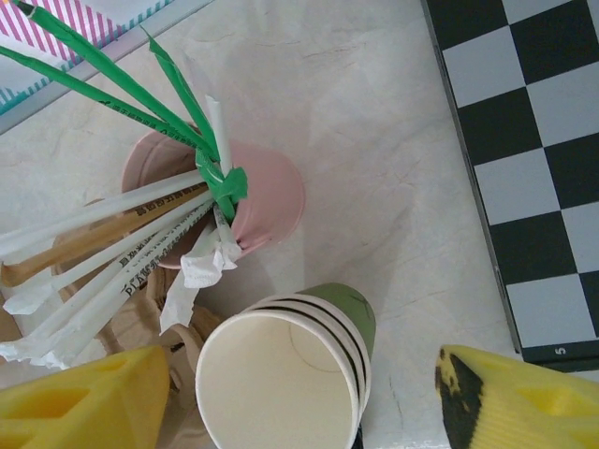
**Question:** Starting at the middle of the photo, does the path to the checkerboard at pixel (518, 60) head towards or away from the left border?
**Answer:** Away from

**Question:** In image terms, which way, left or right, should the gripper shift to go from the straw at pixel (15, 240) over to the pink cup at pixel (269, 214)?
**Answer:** Right

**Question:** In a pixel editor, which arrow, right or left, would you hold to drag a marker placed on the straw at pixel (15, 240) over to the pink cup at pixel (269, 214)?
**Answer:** Right

